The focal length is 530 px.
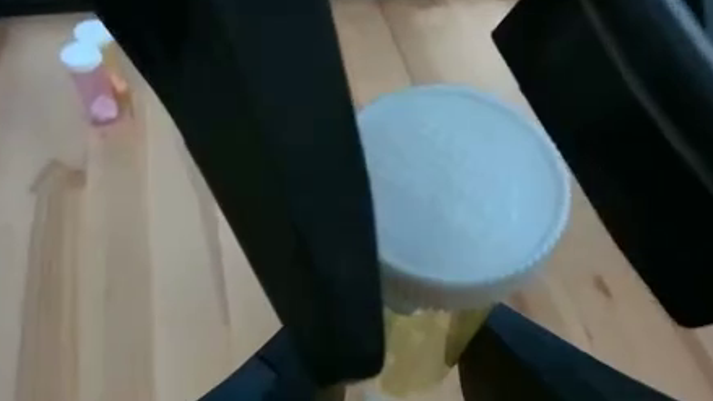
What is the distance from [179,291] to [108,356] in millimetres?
56

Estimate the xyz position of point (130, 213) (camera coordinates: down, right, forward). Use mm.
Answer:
(9, -160, 375)

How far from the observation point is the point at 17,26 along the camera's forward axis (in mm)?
485

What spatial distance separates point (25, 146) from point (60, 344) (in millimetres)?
171

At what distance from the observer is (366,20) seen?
20.99 inches

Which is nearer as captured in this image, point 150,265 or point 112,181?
point 150,265

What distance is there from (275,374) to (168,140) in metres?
0.381

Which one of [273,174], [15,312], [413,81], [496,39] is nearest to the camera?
[273,174]

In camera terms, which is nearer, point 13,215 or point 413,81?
point 13,215

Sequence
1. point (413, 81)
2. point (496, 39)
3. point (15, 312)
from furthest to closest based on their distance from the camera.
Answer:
1. point (413, 81)
2. point (15, 312)
3. point (496, 39)

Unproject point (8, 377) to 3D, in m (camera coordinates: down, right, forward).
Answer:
(0.102, -0.201, 0.301)

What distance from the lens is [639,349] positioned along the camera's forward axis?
1.123 feet

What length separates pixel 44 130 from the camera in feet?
1.359

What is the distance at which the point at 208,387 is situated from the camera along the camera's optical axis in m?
0.308

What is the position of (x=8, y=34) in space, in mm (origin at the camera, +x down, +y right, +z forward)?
(-147, -309, 476)

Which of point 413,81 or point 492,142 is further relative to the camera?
point 413,81

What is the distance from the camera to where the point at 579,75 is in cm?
8.9

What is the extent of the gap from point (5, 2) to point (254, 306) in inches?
14.91

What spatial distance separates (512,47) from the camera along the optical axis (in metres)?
0.108

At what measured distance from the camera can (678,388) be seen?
328 mm

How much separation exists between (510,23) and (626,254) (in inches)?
2.17

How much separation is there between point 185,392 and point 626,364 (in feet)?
0.910

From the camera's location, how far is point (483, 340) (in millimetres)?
86
